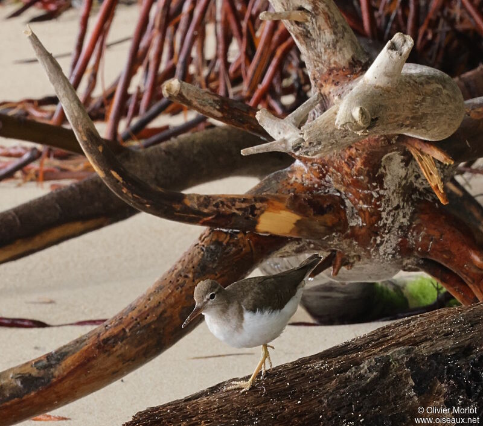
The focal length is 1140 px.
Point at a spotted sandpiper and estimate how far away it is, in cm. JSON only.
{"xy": [251, 309], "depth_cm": 134.1}
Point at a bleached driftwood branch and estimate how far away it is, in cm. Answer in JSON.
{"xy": [381, 107], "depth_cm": 129.9}
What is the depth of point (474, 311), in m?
1.293
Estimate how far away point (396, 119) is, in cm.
133.5
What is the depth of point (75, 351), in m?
1.428
